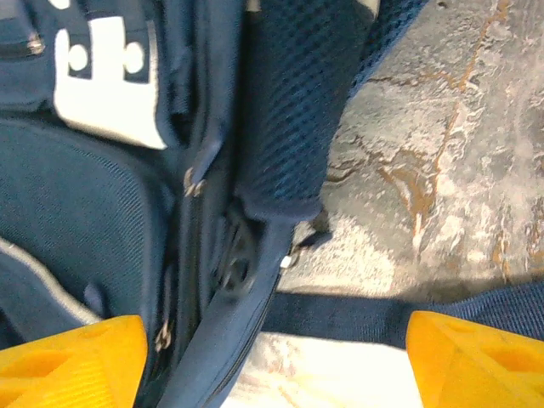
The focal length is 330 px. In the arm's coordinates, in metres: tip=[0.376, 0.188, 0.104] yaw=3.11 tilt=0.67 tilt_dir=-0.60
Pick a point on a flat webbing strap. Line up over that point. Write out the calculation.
Flat webbing strap: at (365, 314)
Where the gripper would land: (371, 260)
Offset right in the picture ≈ -0.003 m
Offset up in the picture ≈ -0.029 m
Picture right, in the arm's axes = (cos(yaw), sin(yaw)) = (cos(3.11), sin(3.11)) = (-1.000, 0.032)
Picture up, in the arm's axes = (-sin(yaw), cos(yaw)) = (-0.032, -1.000)
Move = offset right * picture right + offset up * picture up = -0.003 * (-1.000, 0.032) + (-0.029) * (-0.032, -1.000) = (0.004, 0.029) m
Goal = tip + move = (0.376, 0.188) + (0.004, 0.029) = (0.380, 0.217) m
Distance to move = sqrt(0.004^2 + 0.029^2) = 0.029 m
Lined up before moving (within 0.02 m)? 0.029 >= 0.02, so no
